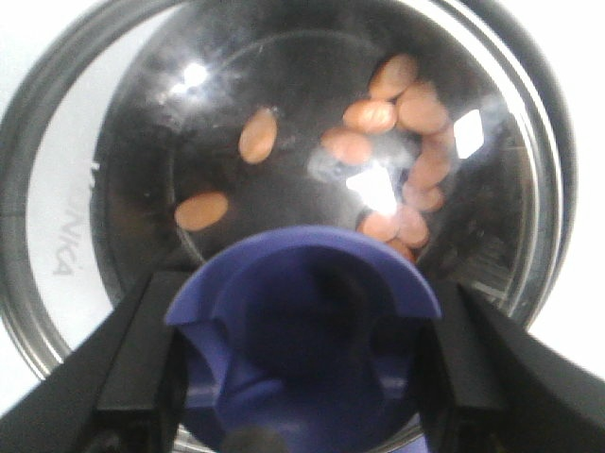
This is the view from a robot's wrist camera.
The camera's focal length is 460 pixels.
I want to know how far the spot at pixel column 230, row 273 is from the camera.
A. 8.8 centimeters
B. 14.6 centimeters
A. 8.8 centimeters
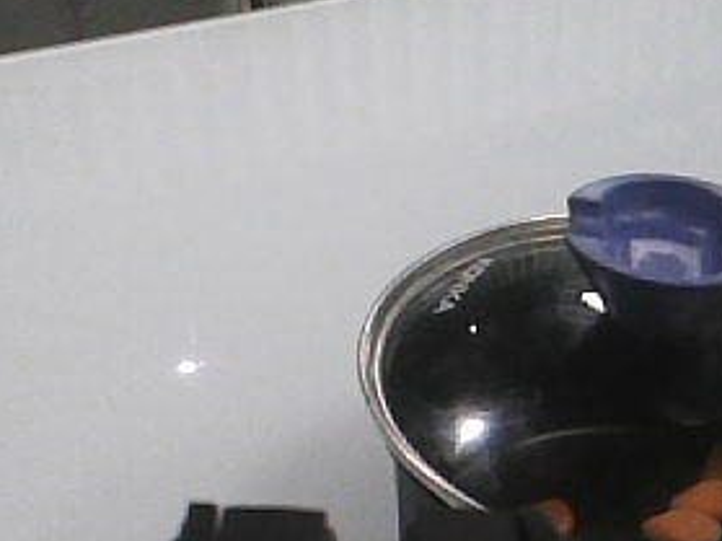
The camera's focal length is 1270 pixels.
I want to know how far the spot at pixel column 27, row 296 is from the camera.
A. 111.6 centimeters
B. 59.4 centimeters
B. 59.4 centimeters
